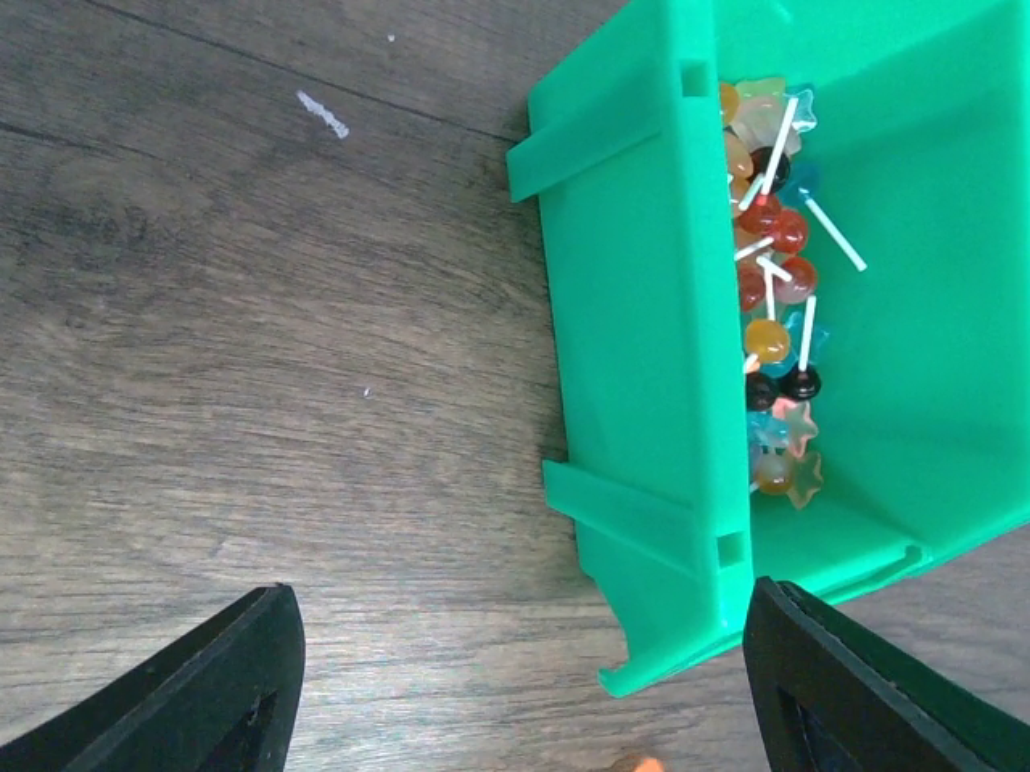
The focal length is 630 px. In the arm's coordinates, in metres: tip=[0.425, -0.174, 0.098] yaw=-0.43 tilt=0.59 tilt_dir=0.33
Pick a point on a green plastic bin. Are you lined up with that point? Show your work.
Green plastic bin: at (918, 145)
Where the gripper would land: (388, 507)
Offset right in the image ≈ 0.144 m
Offset up in the image ≈ 0.101 m
Image right, in the arm's axes = (cos(yaw), sin(yaw)) = (cos(-0.43), sin(-0.43)) = (0.909, -0.417)
Image up, in the arm's axes = (-sin(yaw), cos(yaw)) = (0.417, 0.909)
Move = offset right × image right + offset up × image up = 0.144 × (0.909, -0.417) + 0.101 × (0.417, 0.909) = (0.173, 0.032) m
Goal = tip + move = (0.425, -0.174) + (0.173, 0.032) = (0.598, -0.142) m
Length of the move = √(0.173² + 0.032²) = 0.176 m
Lined up (within 0.02 m)? 0.176 ≥ 0.02, so no
